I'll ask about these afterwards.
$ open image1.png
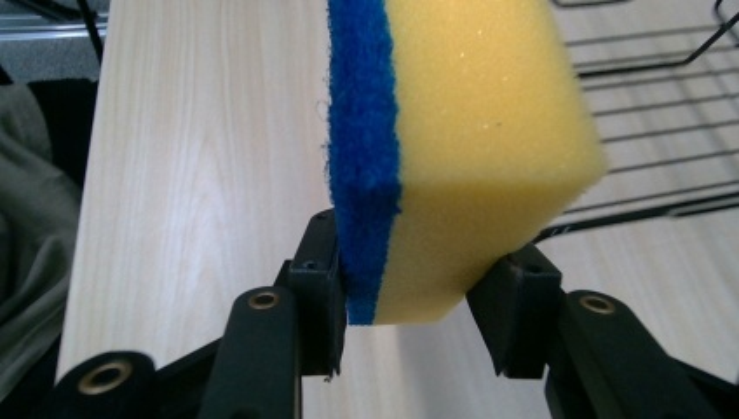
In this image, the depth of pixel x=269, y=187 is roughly nine inches.
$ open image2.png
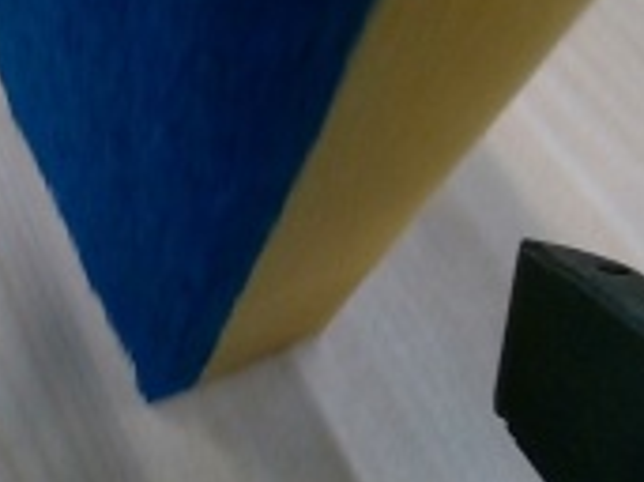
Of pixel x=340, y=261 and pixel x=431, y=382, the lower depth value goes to pixel x=340, y=261.
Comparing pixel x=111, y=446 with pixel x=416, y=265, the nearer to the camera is pixel x=111, y=446.
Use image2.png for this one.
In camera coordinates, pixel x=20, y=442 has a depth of five inches.
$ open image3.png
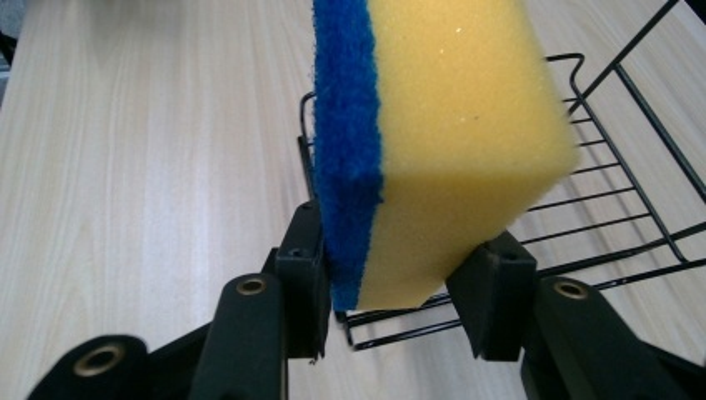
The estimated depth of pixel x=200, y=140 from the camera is ten inches.
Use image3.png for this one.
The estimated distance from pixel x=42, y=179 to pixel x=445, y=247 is twelve inches.
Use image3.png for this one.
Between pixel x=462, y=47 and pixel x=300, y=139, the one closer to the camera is pixel x=462, y=47.
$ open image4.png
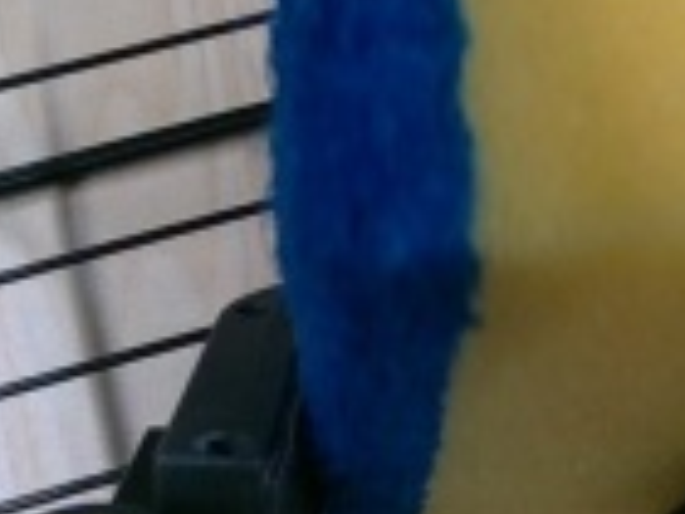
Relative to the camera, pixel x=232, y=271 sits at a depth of eight inches.
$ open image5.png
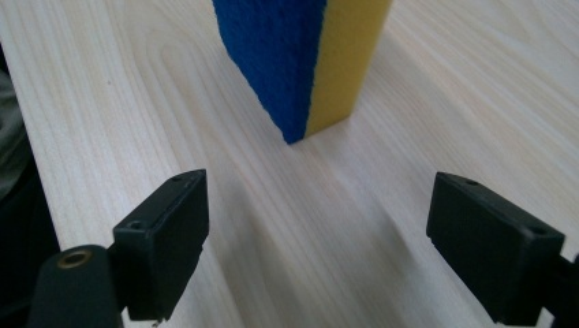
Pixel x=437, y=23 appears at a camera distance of six inches.
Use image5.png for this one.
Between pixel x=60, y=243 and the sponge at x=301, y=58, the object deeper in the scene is pixel x=60, y=243.
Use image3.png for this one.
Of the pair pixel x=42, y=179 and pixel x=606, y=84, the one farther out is pixel x=606, y=84.
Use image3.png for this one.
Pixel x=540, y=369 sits three inches from the camera.
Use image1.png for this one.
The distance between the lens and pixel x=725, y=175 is ten inches.
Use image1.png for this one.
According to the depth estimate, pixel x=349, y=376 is seven inches from the camera.
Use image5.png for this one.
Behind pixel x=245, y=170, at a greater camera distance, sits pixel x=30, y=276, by three inches.
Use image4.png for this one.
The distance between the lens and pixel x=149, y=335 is eight inches.
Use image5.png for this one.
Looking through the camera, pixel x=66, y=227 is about five inches away.
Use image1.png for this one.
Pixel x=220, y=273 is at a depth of eight inches.
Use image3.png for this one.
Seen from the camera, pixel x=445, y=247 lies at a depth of three inches.
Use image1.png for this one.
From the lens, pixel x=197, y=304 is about eight inches away.
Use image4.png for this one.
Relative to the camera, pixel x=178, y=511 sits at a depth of three inches.
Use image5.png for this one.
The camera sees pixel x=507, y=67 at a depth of six inches.
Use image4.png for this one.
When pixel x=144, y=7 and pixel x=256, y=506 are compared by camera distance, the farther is pixel x=144, y=7.
